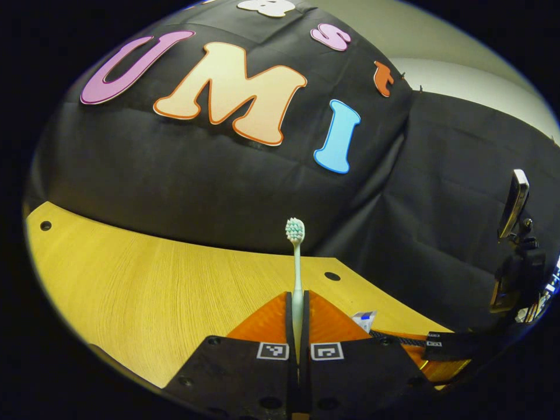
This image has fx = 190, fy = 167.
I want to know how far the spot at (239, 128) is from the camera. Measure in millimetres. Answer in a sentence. The distance between the lens and the spot at (239, 128) is 438mm.
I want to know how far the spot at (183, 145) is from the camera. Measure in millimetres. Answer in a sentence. The distance between the lens and the spot at (183, 145) is 390mm.
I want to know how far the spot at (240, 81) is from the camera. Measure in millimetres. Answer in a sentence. The distance between the lens and the spot at (240, 81) is 384mm.
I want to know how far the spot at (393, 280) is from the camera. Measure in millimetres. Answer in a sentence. The distance between the lens and the spot at (393, 280) is 606mm.
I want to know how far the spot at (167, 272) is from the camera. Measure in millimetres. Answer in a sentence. The distance between the lens and the spot at (167, 272) is 311mm.
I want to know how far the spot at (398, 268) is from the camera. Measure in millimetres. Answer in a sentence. The distance between the lens and the spot at (398, 268) is 605mm.
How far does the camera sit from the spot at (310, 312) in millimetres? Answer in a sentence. The spot at (310, 312) appears at a camera distance of 101mm.
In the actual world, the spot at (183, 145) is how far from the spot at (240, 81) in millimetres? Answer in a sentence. Between the spot at (183, 145) and the spot at (240, 81), the distance is 244mm.
